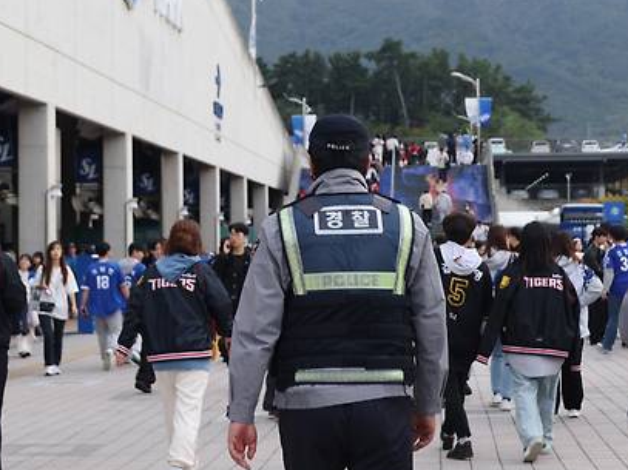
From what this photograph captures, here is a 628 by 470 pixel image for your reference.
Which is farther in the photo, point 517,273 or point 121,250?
point 121,250

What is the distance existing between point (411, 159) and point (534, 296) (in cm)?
5882

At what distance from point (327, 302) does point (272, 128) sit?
182ft

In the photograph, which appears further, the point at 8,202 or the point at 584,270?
the point at 8,202

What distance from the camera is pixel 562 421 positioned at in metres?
11.6

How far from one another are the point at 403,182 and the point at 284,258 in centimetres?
5717

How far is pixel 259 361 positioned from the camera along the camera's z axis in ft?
13.9

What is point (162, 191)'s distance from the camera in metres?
39.4

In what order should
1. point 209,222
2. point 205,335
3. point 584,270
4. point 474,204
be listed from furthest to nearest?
point 474,204, point 209,222, point 584,270, point 205,335

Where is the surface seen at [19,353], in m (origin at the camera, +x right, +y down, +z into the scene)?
(-4.60, 1.85, 20.60)

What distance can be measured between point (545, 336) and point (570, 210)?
39573 millimetres

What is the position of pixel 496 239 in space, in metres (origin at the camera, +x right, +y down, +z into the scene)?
(1.67, 0.04, 11.92)

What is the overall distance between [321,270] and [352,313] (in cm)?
17

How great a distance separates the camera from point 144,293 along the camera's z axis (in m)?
9.12

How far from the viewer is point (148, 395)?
47.3 feet

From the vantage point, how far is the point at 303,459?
4.24m

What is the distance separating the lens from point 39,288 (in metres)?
17.5

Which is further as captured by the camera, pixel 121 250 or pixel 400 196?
pixel 400 196

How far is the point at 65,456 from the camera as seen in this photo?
33.0 ft

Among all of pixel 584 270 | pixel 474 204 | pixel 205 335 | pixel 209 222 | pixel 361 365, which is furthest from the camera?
pixel 474 204

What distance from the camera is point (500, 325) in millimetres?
9582

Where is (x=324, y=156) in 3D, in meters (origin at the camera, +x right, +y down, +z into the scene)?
(0.04, -0.27, 4.55)

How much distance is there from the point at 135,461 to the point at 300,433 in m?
5.80
